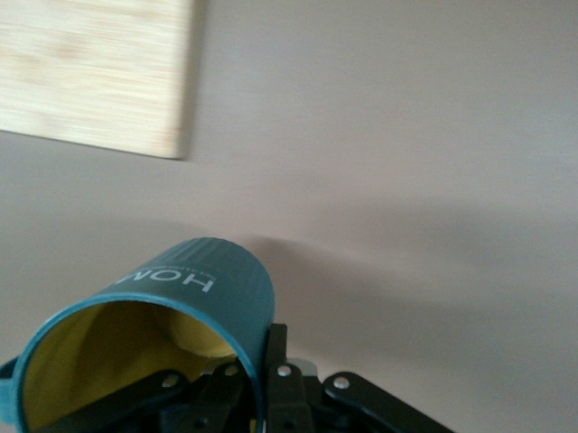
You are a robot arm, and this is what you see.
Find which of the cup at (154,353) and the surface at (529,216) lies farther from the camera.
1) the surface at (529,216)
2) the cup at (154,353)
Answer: 1) the surface at (529,216)
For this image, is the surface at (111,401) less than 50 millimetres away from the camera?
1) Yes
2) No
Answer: 2) No
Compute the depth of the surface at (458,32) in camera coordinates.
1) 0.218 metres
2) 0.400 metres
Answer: 1) 0.218 metres
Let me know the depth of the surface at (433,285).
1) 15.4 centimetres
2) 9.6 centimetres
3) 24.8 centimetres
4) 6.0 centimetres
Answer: 3) 24.8 centimetres
